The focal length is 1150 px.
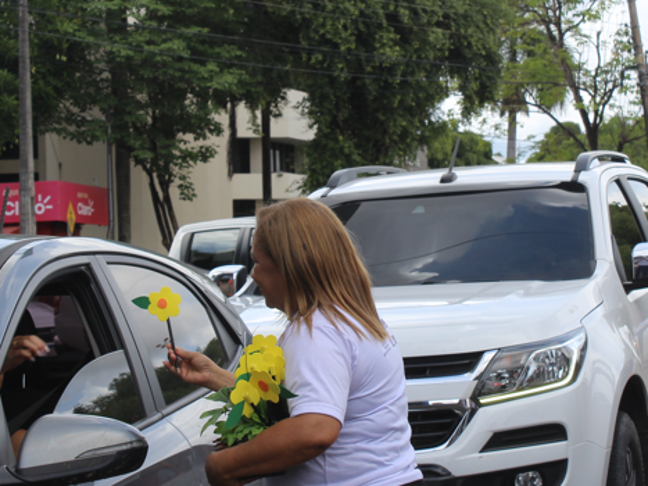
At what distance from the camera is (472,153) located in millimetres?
65792

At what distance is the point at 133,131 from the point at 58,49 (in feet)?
9.52

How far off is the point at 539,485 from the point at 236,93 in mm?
25386

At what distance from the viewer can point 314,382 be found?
103 inches

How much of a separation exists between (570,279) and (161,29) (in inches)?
976

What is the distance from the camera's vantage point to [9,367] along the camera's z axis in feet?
10.0

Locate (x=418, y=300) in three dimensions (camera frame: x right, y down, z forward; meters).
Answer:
(0.42, 0.26, 5.13)

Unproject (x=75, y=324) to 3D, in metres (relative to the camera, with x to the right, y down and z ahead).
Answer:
(-0.74, 0.24, 3.44)

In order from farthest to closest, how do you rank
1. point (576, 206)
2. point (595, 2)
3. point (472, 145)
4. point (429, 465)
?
point (472, 145)
point (595, 2)
point (576, 206)
point (429, 465)

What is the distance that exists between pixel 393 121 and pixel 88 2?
8701mm

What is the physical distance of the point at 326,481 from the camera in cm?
268

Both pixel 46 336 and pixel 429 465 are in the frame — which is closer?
pixel 46 336

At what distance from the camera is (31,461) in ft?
7.81

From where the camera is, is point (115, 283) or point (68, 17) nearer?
point (115, 283)

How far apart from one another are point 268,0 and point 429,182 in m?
23.9

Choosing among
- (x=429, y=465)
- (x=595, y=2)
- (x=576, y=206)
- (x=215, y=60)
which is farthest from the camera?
(x=595, y=2)

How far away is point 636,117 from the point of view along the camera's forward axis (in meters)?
42.1

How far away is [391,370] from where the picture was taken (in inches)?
110

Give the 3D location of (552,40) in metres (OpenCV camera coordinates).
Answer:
(7.95, -7.01, 39.48)

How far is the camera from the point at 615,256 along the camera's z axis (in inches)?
222

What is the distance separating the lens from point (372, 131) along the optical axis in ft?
104

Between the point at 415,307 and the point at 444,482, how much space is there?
834 mm
